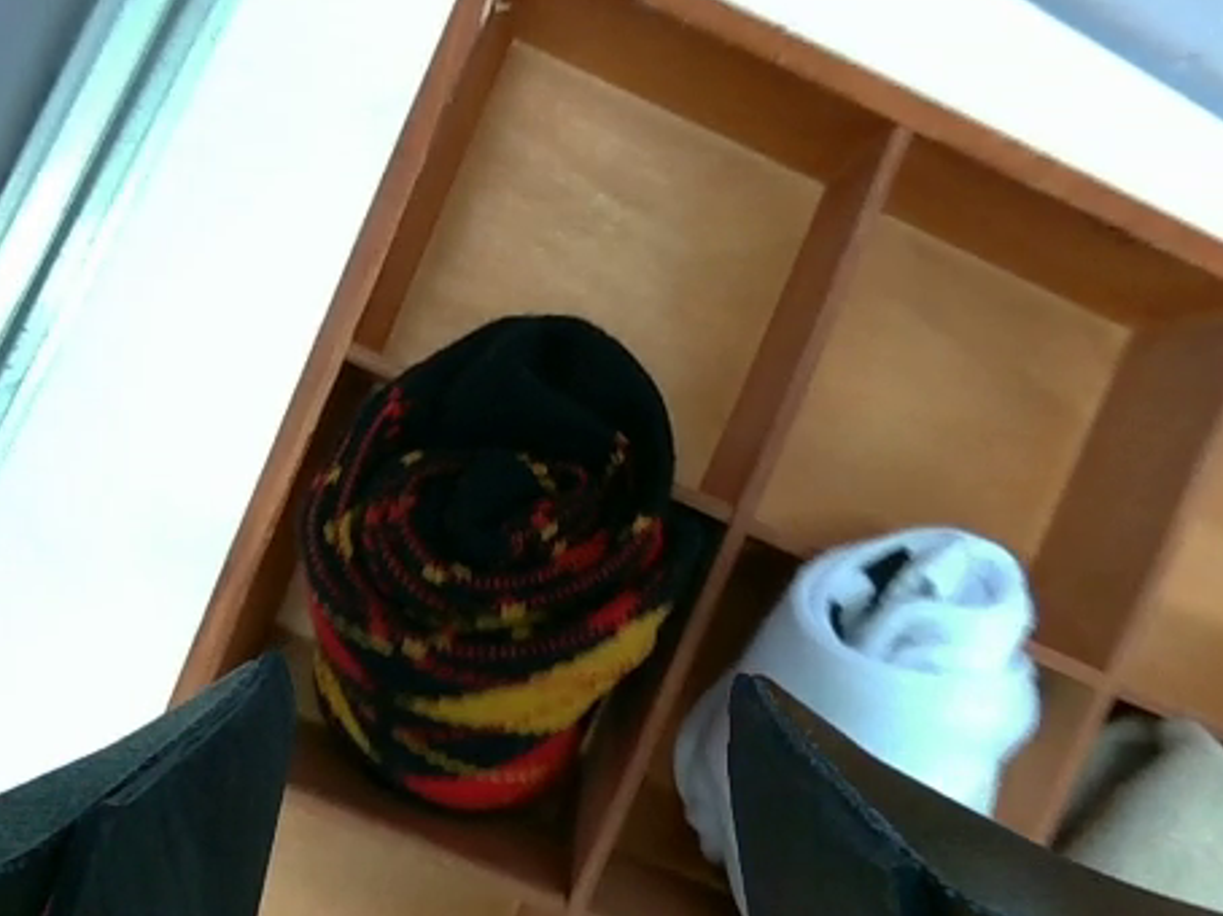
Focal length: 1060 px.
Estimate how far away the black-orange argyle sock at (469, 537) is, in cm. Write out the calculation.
True size ≈ 6.6 cm
Edge pixels: (340, 444), (643, 664)
Apparent size = √((643 - 340)² + (664 - 444)²) = 374 px
Depth = focal length × true size / apparent size = 1060 × 6.6 / 374 = 18.7 cm
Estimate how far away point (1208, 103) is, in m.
0.241
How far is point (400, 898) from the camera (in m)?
0.252
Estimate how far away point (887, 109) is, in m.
0.193
